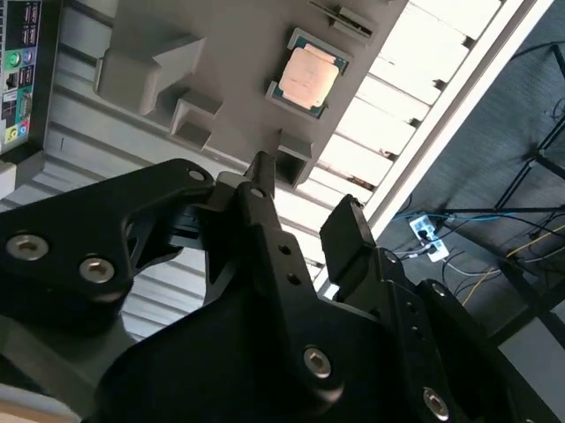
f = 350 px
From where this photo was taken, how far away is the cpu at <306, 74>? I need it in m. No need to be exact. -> That's 0.30m.
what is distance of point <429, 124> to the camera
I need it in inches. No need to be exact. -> Approximately 13in.
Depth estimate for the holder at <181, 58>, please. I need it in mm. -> Estimated at 260mm.
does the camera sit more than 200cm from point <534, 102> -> no
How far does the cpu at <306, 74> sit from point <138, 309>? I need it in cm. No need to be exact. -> Just about 38cm.
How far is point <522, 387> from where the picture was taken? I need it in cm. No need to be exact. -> 9cm.
